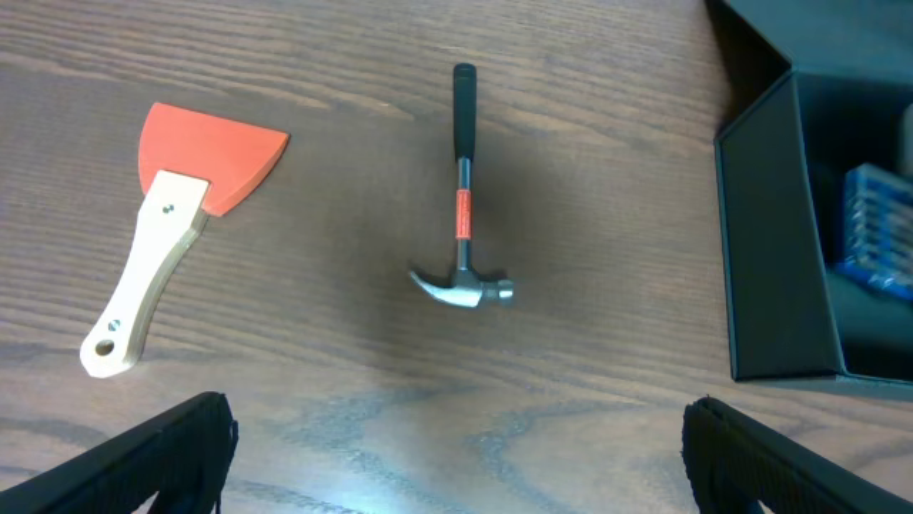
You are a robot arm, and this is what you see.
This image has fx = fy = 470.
the hammer handle at (464, 70) relative to gripper	Right: 3mm, up: 45mm and forward: 302mm
L/R of the orange scraper w.r.t. gripper	Left
the orange scraper ahead of fingertips along the gripper's axis	236mm
